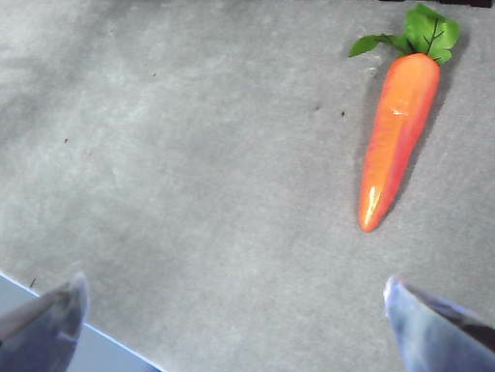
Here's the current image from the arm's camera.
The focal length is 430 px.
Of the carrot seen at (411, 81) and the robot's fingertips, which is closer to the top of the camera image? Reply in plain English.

The carrot seen at (411, 81) is nearer the top of the camera image than the robot's fingertips.

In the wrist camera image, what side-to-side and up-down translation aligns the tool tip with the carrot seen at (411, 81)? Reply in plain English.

Correction is 5.0 in to the right and 1.6 in up.

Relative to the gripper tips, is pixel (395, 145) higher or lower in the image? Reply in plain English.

Pixel (395, 145) is higher in the image.

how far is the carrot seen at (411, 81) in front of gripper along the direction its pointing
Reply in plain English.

8.7 in or so.

